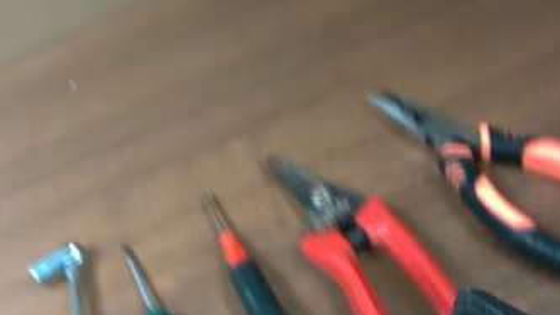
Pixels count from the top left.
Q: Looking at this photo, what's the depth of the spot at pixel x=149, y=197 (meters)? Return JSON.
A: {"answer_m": 0.380}
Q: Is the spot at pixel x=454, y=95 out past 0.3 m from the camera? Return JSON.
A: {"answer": true}
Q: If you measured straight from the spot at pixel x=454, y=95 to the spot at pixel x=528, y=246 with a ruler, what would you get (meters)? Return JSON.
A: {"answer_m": 0.128}
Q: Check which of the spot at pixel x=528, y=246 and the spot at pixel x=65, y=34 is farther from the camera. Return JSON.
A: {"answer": "spot at pixel x=65, y=34"}
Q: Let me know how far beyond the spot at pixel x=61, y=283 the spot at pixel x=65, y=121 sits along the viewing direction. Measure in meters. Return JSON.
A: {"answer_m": 0.132}
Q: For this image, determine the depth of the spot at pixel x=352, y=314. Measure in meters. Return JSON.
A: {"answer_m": 0.288}
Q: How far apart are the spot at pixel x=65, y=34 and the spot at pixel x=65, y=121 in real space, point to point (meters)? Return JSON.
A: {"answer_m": 0.169}
